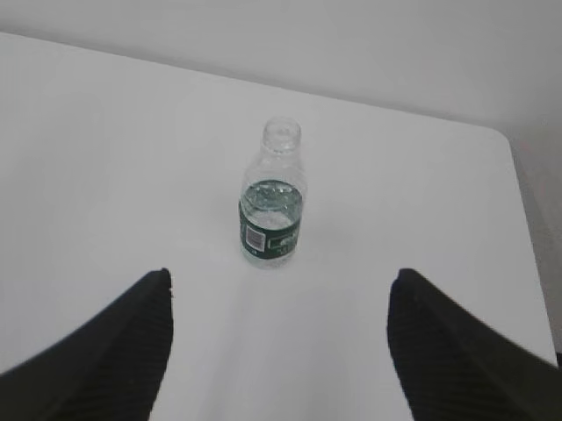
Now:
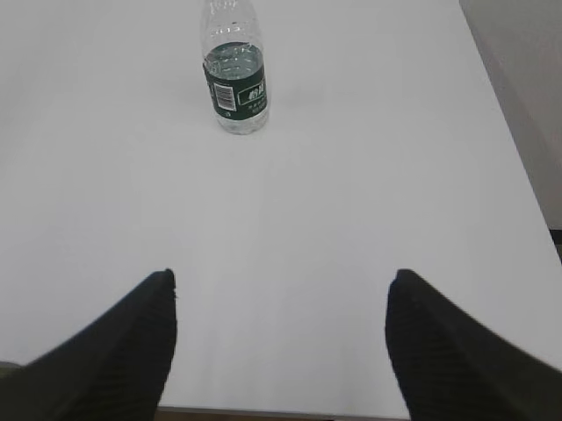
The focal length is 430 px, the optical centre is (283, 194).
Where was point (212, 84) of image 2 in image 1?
[245, 224]
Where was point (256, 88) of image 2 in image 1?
[289, 236]
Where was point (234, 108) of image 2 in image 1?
[262, 249]
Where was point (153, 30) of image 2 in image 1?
[193, 121]
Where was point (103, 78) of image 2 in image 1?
[132, 170]
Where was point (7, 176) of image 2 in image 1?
[11, 276]
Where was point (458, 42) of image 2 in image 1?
[502, 195]
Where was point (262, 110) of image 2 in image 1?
[290, 251]
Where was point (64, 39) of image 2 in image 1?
[101, 115]
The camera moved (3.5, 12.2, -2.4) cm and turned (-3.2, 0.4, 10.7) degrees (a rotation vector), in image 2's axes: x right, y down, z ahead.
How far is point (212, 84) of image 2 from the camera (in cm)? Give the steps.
Same point in image 1: (245, 224)
Lens distortion: small
With the camera's turn undone = (245, 224) rotated by (3.2, -0.4, -10.7) degrees = (246, 207)
Parallax in y = 207 - 84 = 123 px
Pixels from centre = 207 - 194 = 13 px
Depth = (focal length * move down - pixels from centre * move ahead) / parallax = (430 * 12.2 - 13 * (-2.4)) / 123 = (5246 - (-31.2)) / 123 = 5277.2 / 123 = 42.9 cm
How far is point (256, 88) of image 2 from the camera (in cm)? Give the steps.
Same point in image 1: (289, 236)
Lens distortion: small
With the camera's turn undone = (289, 236) rotated by (3.2, -0.4, -10.7) degrees = (291, 210)
Parallax in y = 210 - 88 = 122 px
Pixels from centre = 210 - 194 = 16 px
Depth = (focal length * move down - pixels from centre * move ahead) / parallax = (430 * 12.2 - 16 * (-2.4)) / 122 = (5246 - (-38.4)) / 122 = 5284.4 / 122 = 43.3 cm
